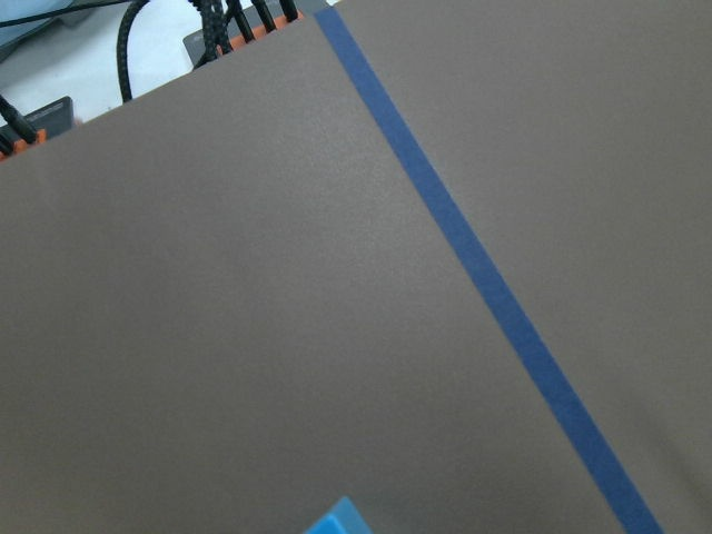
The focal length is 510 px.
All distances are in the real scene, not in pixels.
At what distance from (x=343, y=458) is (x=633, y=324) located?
10.9cm

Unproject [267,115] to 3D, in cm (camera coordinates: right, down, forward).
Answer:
(-3.8, -6.3, 21.5)

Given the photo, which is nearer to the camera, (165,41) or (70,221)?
(70,221)

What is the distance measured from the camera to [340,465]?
0.17 m

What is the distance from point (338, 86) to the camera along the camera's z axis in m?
0.22

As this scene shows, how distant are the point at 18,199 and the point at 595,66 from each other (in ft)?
0.80

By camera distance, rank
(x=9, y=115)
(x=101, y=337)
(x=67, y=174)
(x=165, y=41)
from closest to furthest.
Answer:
(x=101, y=337)
(x=67, y=174)
(x=9, y=115)
(x=165, y=41)

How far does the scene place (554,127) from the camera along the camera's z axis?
0.20m

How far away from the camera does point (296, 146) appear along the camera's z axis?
20.9 cm

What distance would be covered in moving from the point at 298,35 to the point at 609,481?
21.0 centimetres

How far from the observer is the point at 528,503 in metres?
0.16

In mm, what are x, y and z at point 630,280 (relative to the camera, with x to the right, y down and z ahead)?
(96, 5, 181)

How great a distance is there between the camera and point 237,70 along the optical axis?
8.79 inches

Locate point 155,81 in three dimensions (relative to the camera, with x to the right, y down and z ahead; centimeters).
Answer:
(-13.8, -12.5, 35.1)

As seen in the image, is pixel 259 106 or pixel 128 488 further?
pixel 259 106

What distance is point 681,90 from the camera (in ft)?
0.67

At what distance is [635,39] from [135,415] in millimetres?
245

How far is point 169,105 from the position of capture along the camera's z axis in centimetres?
22.1

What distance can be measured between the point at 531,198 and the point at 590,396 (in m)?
0.07

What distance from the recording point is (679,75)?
206 millimetres

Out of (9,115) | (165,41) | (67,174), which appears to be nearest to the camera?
(67,174)

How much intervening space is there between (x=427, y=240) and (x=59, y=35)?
0.34 metres
